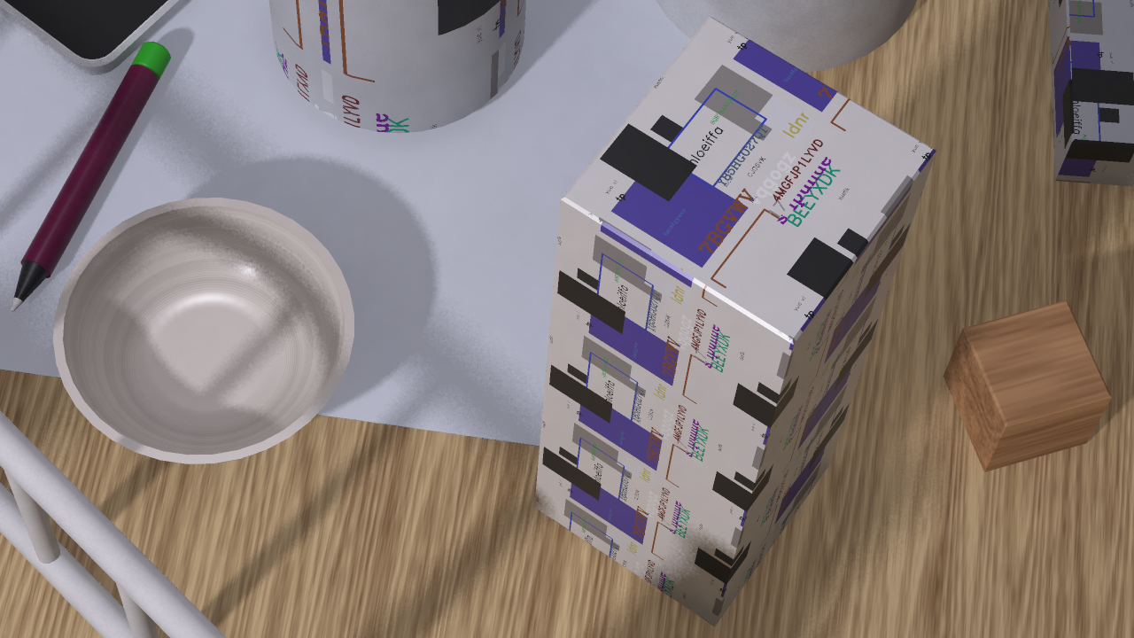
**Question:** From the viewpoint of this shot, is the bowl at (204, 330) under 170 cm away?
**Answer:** yes

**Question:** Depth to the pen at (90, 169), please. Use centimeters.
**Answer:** In this image, the depth of the pen at (90, 169) is roughly 80.8 cm.

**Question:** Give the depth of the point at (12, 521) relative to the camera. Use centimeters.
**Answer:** The estimated depth of the point at (12, 521) from the camera is 74.9 cm.

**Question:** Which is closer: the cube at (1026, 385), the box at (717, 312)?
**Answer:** Of the cube at (1026, 385) and the box at (717, 312), nearest the camera position is the box.

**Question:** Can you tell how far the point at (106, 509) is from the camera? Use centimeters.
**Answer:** The range from the camera to the point at (106, 509) is 76.5 cm.

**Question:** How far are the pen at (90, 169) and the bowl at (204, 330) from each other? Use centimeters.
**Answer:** Measured in 3D, the distance from the pen at (90, 169) to the bowl at (204, 330) is 6.8 cm.

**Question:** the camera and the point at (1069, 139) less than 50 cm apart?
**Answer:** no

